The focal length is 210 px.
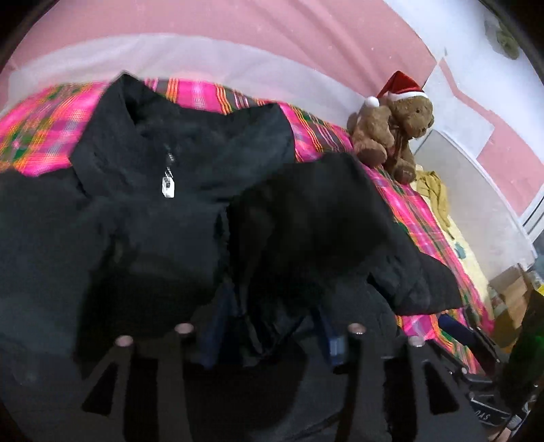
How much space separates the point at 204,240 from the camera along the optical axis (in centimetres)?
17.2

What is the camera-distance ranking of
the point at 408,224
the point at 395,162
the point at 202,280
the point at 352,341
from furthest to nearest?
the point at 395,162 > the point at 408,224 > the point at 202,280 > the point at 352,341

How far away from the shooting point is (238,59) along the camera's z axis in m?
0.459

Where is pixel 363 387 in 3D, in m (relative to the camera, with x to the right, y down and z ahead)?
(0.028, 0.046, 0.045)

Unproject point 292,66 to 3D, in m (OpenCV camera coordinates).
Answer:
(0.076, -0.539, 0.515)

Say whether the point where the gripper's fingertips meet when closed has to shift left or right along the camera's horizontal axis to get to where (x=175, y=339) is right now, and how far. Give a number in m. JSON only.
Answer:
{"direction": "left", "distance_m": 0.036}

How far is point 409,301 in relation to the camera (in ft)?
0.713

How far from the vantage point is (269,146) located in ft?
0.816

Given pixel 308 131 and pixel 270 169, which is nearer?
pixel 270 169

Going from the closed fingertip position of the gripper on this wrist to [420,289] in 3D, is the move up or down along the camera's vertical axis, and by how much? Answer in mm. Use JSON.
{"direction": "down", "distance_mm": 44}

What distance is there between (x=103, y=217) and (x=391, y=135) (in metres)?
0.755

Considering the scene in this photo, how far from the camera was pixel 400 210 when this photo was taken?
501 millimetres

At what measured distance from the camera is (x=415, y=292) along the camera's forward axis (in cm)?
22.1

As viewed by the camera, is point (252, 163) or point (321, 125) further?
point (321, 125)

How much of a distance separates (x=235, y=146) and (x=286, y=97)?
1.765 feet

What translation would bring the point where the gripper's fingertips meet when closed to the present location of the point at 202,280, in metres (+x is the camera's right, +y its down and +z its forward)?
(-0.050, 0.002, 0.020)

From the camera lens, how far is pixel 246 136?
23.9 cm

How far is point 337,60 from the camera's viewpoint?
511 millimetres

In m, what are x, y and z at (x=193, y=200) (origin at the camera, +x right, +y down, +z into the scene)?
(-0.074, -0.032, 0.194)

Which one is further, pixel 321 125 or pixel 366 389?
pixel 321 125

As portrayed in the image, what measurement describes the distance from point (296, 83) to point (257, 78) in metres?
0.135

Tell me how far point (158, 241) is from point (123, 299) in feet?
0.185

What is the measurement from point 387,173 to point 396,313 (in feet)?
2.110

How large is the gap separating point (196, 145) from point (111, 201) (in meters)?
0.112

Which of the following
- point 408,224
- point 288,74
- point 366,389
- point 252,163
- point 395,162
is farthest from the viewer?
point 395,162

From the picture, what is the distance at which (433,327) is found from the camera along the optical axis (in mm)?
260

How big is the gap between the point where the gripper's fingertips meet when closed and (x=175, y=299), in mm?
67
